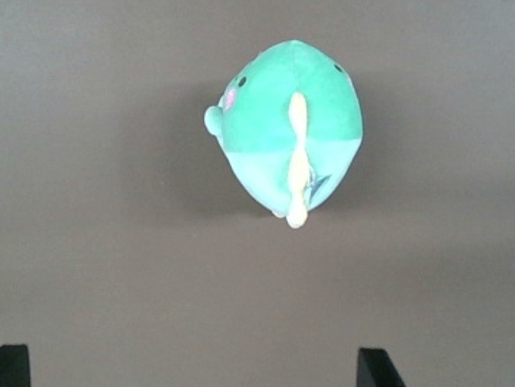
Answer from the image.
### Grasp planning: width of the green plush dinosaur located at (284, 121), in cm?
around 10.3 cm

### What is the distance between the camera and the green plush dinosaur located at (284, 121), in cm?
around 37.3 cm

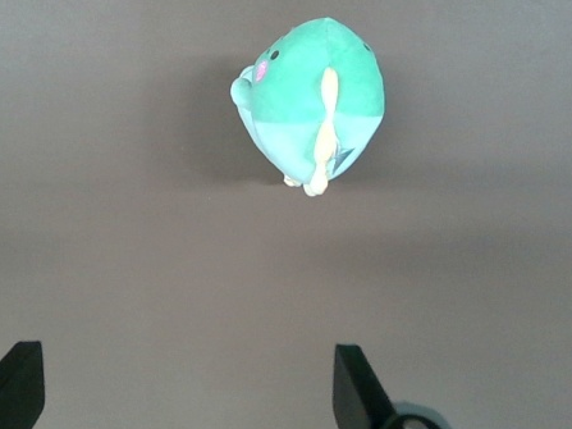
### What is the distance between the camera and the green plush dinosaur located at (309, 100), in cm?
around 35.1 cm

